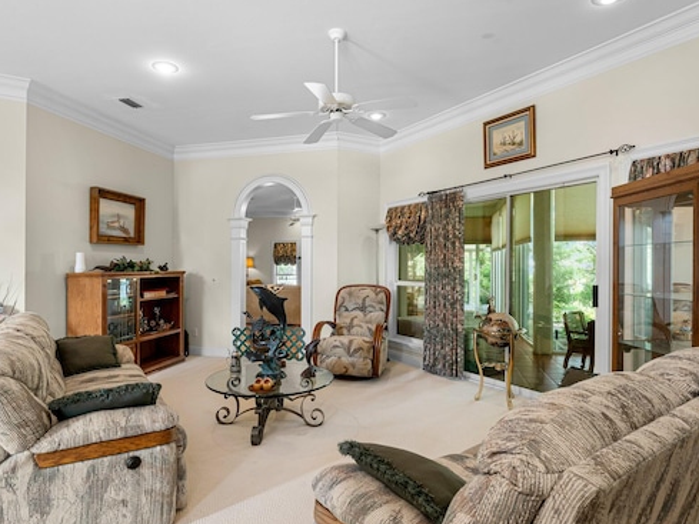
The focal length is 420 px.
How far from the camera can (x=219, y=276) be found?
586 centimetres

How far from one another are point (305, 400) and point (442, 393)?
1400mm

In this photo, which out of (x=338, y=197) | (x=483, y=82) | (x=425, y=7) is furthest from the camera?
(x=338, y=197)

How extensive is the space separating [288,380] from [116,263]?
2738mm

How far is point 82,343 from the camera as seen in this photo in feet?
10.6

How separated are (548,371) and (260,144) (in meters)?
4.40

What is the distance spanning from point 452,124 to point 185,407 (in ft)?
13.2

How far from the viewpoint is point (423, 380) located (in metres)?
4.77

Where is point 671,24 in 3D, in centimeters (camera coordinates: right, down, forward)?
(222, -163, 307)

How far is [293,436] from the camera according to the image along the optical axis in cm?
320

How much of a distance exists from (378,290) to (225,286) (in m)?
2.15

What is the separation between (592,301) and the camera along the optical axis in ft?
12.1

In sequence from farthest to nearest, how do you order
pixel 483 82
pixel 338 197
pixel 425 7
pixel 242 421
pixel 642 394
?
pixel 338 197
pixel 483 82
pixel 242 421
pixel 425 7
pixel 642 394

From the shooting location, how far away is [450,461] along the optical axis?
5.98 feet

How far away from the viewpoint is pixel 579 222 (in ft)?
12.7

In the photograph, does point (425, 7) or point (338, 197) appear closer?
point (425, 7)

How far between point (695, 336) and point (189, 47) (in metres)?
3.94

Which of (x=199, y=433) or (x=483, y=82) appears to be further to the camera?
(x=483, y=82)

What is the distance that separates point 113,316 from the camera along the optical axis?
4445 millimetres

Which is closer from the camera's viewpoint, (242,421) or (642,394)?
(642,394)

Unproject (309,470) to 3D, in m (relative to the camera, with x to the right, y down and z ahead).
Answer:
(-0.26, 1.33, 2.66)

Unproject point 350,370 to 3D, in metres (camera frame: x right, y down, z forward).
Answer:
(0.01, 1.20, 4.63)

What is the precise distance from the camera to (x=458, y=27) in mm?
3131
